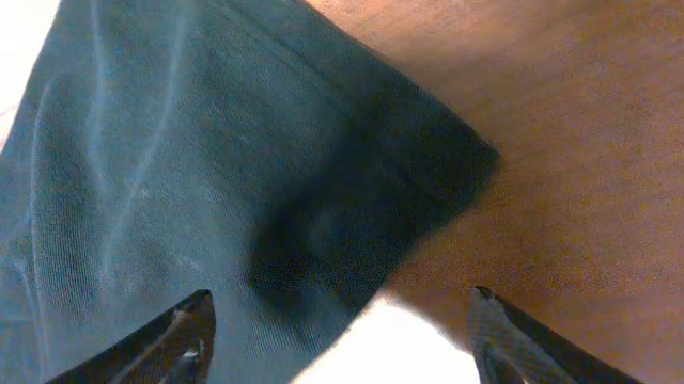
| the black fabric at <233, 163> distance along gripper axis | 0.046 m |
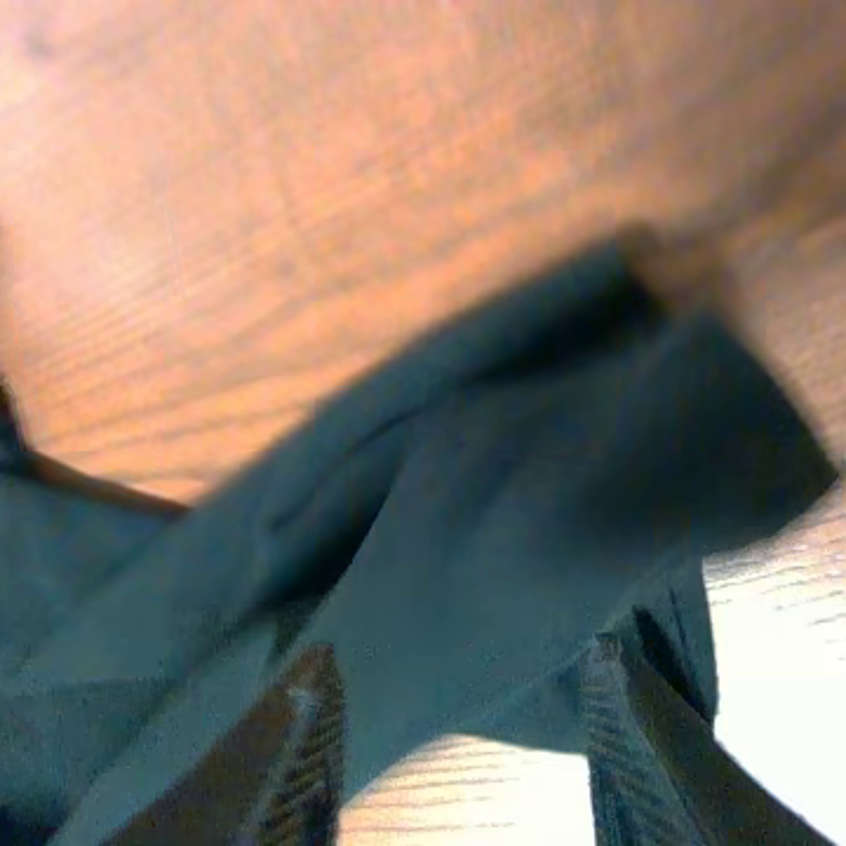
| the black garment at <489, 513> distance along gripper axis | 0.131 m |
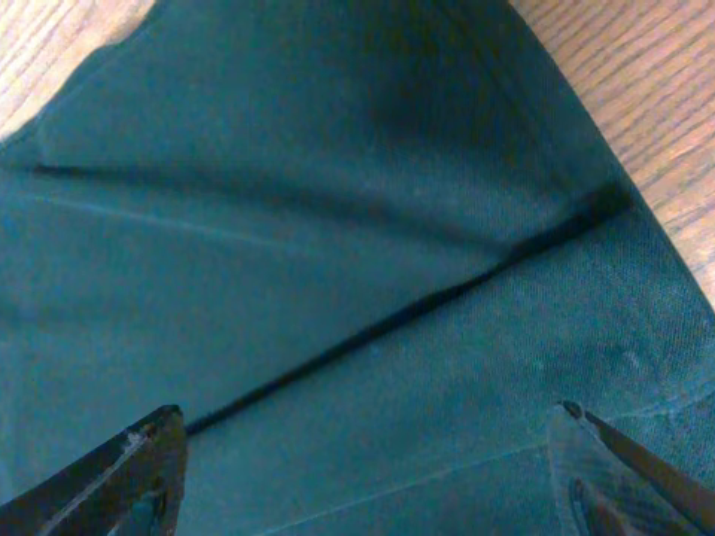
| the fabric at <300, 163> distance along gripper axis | 0.126 m |
